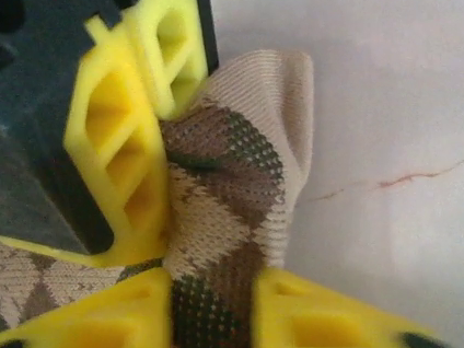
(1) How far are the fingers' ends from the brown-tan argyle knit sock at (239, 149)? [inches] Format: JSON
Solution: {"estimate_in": 1.3}
